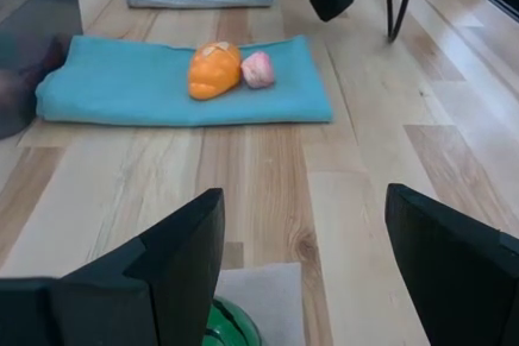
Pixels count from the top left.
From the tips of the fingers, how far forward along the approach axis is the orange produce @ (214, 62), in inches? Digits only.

9

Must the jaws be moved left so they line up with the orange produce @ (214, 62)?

Yes.

